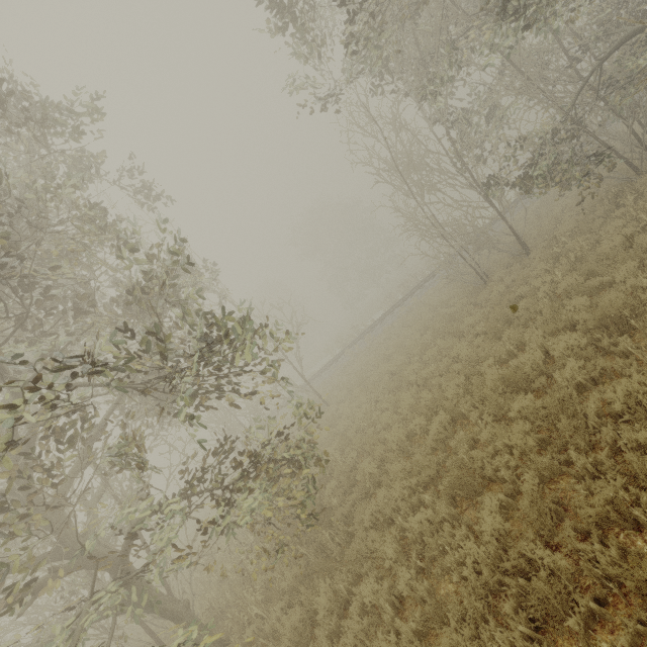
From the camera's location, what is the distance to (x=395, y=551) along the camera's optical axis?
18.2 feet

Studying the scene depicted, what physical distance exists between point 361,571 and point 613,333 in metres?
6.63

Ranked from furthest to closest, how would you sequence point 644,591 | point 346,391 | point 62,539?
point 346,391
point 62,539
point 644,591

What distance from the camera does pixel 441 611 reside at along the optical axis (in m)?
4.43

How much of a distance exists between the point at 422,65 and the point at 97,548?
15634 mm

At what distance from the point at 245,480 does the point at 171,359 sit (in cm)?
275

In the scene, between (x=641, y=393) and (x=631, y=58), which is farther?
(x=631, y=58)

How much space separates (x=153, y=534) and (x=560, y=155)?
50.8 ft

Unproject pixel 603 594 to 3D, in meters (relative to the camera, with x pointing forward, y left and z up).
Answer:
(3.36, -2.90, -2.82)

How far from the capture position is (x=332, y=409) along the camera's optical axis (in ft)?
53.1

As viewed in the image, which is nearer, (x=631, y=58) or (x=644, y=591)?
(x=644, y=591)

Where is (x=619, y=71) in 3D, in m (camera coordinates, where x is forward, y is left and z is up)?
(9.87, -9.02, 7.69)

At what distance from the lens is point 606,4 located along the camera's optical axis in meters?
9.97

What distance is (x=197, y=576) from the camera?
11.6 m

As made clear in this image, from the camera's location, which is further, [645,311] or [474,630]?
[645,311]

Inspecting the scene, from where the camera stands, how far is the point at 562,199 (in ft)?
53.2

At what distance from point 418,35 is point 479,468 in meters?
11.3

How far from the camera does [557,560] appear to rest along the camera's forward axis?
11.8ft

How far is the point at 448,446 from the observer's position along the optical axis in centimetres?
762

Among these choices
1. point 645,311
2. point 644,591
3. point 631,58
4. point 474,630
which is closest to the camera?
point 644,591

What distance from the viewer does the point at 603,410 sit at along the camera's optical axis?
5141 mm
